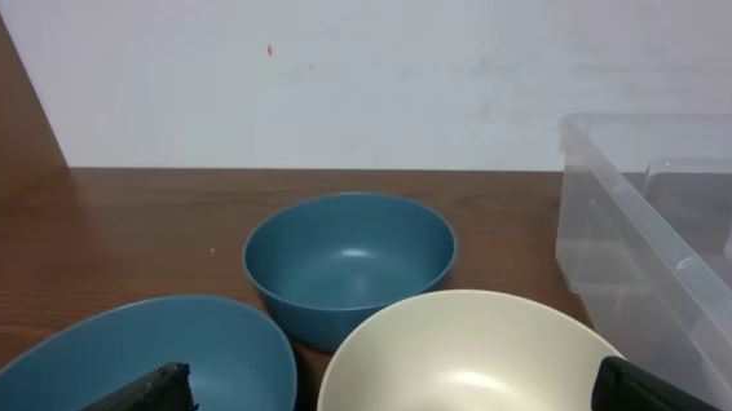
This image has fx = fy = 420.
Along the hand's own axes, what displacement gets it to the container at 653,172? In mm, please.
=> right 248; down 47; forward 299
